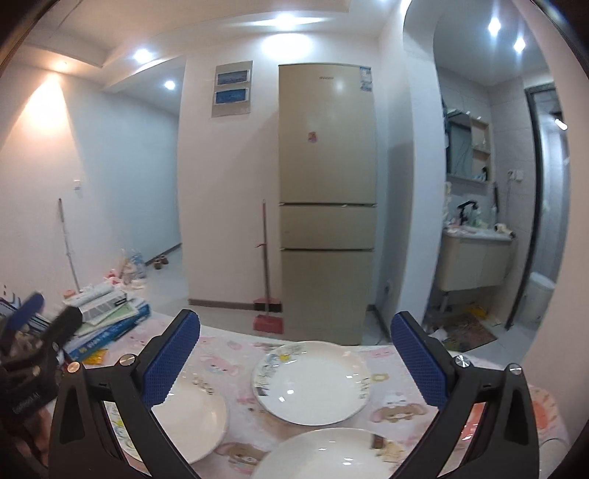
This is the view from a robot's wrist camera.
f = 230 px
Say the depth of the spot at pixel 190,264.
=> 1.83 metres
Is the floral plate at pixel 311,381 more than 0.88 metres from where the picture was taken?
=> No
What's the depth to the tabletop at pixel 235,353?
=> 0.42 metres
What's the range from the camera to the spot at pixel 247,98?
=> 1.45 metres
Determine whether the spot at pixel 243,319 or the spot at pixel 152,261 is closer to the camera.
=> The spot at pixel 243,319
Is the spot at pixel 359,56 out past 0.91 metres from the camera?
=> Yes
